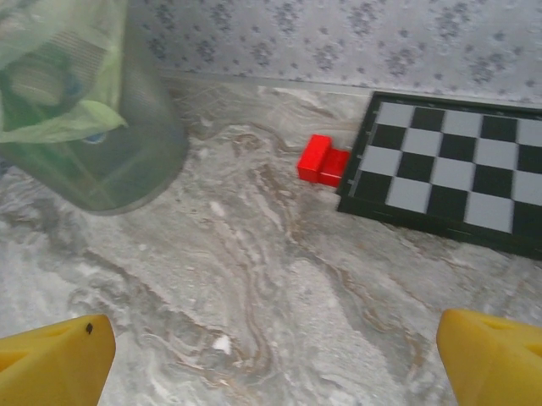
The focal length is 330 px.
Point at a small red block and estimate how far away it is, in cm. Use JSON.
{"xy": [311, 161], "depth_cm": 43.4}
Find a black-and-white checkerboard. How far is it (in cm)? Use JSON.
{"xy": [458, 164], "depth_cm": 37.4}
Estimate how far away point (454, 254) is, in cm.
36.1
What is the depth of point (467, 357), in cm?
8.1
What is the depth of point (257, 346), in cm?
35.1
